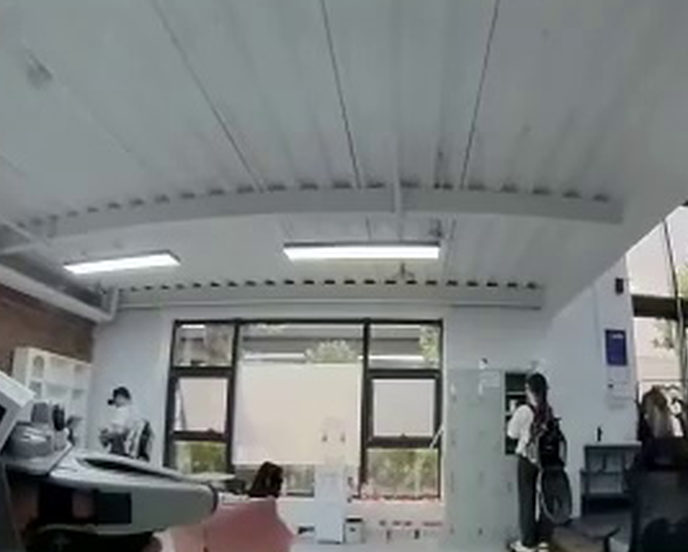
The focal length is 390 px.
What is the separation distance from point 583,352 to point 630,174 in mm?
2413

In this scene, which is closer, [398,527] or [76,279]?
[398,527]

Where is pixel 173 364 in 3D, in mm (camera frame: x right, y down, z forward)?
(-2244, 1064, 4942)

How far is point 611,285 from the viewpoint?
4095 millimetres

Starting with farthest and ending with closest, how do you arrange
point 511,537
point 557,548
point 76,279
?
1. point 76,279
2. point 511,537
3. point 557,548

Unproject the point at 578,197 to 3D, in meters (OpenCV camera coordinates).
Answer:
(1.658, -0.652, 2.564)

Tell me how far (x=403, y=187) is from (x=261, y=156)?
968 millimetres

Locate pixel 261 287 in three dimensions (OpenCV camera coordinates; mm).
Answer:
(-988, 122, 4780)

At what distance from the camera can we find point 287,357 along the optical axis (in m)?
4.743

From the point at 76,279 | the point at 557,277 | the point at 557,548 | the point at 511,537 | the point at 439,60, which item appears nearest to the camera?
the point at 439,60

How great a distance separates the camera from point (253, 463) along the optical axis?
428.9cm

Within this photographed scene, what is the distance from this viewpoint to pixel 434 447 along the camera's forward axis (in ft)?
13.257

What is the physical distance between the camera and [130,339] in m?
4.981

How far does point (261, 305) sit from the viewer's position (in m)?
4.962

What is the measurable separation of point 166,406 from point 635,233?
5.299 meters

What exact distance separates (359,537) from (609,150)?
3.986 metres

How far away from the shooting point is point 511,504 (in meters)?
3.036

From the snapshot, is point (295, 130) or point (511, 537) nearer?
point (295, 130)

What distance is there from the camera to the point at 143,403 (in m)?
4.625

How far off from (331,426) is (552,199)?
3.027 metres

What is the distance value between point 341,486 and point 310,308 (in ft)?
7.099

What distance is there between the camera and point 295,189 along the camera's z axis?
2.931 m

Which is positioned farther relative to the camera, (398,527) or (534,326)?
(534,326)
